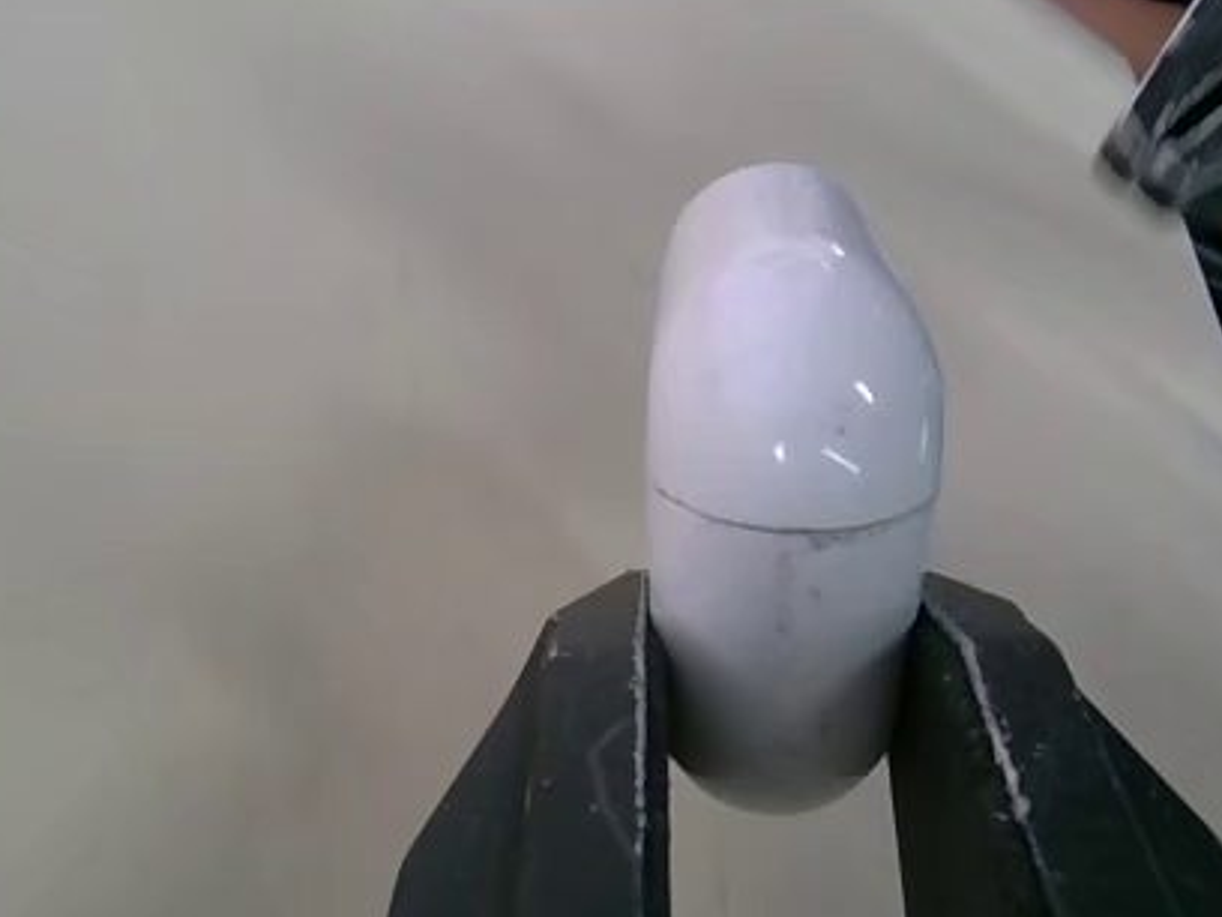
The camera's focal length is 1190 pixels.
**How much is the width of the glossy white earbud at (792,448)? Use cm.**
roughly 1.9 cm

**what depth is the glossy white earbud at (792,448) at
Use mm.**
roughly 71 mm

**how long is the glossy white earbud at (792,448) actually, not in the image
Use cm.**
roughly 4.8 cm

